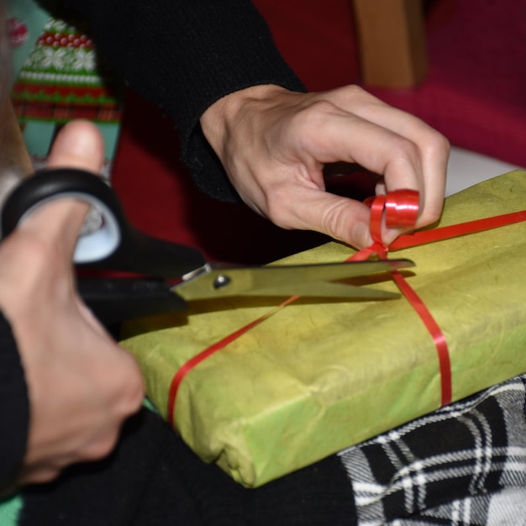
Along its longest axis, how long is the scissors blade at (286, 280)? Tell me briefly.
Answer: Lengthwise, the scissors blade at (286, 280) comes in at around 10.5 centimeters.
Range to the scissors blade at (286, 280)? Tell me briefly.
Answer: Seen from the camera, the scissors blade at (286, 280) lies at a depth of 49.0 centimeters.
